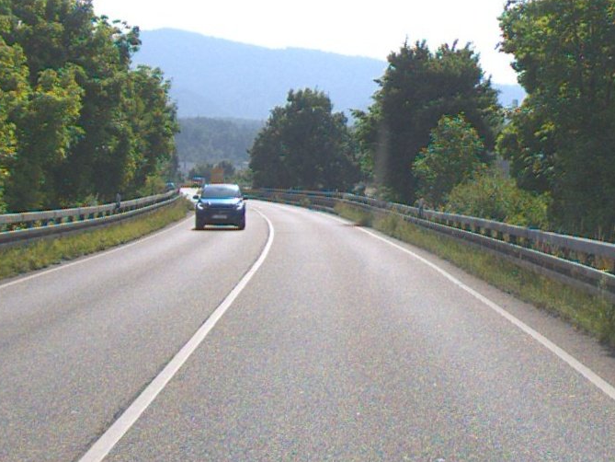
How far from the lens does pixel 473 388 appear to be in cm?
1227

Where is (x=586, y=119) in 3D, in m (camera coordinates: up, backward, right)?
(2.07, -28.47, 5.41)

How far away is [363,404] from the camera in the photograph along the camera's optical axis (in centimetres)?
1146

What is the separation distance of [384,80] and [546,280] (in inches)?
1919

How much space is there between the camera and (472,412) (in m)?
10.9

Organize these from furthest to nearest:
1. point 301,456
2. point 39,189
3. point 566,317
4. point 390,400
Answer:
point 39,189
point 566,317
point 390,400
point 301,456

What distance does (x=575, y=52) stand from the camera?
29.3m

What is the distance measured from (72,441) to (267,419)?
153cm

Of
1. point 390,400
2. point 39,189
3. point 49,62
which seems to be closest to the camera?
point 390,400

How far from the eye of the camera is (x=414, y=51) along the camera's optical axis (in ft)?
222

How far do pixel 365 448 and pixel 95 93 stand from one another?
40555 mm

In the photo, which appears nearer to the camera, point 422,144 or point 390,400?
point 390,400

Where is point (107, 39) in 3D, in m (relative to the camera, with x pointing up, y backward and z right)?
(6.30, -51.41, -6.88)

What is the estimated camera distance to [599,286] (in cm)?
1649

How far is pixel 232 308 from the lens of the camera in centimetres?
2038

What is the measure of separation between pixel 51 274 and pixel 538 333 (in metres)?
13.7

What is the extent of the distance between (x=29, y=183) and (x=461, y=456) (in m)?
32.2

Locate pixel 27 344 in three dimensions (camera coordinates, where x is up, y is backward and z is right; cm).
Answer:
(-115, -1615, -299)

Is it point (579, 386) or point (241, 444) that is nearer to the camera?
point (241, 444)

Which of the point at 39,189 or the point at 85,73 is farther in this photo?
the point at 85,73

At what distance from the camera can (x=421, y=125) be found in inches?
2560

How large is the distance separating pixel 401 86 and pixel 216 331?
51101 mm

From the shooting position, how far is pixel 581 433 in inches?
399
